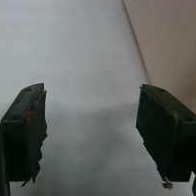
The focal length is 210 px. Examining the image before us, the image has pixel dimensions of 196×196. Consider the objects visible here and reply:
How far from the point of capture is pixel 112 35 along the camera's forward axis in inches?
7.01

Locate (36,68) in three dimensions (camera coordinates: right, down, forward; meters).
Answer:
(-0.045, -0.022, 0.150)

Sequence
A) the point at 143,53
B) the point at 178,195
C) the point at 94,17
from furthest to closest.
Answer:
1. the point at 94,17
2. the point at 143,53
3. the point at 178,195

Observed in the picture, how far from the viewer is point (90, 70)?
15.5cm

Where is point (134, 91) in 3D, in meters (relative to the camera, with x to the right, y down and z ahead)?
(0.024, -0.004, 0.149)

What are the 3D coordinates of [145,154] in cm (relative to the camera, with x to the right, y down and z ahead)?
(2.6, 3.2, 12.5)

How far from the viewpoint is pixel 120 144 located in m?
0.126

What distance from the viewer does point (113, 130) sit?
13.0 cm

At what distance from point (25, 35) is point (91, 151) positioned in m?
0.108

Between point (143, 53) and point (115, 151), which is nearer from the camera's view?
point (115, 151)

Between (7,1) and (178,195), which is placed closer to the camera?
(178,195)

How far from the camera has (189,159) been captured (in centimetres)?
7.7

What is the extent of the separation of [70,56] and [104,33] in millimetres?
39

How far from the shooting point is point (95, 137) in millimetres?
126

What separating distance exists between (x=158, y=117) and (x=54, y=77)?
0.279 ft

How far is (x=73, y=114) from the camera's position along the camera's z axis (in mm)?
133

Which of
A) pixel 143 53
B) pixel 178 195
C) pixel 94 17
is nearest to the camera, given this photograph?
pixel 178 195

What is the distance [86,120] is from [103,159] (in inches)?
1.01

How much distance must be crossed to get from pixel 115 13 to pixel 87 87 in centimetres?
9.0

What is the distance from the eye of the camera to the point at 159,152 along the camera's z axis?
0.277ft

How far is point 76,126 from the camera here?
129 mm

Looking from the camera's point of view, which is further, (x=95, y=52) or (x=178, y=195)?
(x=95, y=52)

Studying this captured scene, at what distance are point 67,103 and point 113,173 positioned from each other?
5.1 cm
